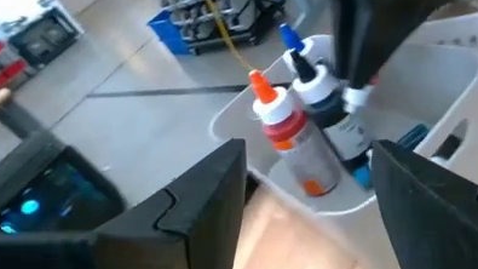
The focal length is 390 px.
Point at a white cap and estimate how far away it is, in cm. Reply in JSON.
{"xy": [274, 112], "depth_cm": 28.4}
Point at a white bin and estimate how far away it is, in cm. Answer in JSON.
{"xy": [430, 93], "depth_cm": 30.5}
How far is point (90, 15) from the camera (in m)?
4.95
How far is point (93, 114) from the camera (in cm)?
381.1
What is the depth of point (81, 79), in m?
4.95
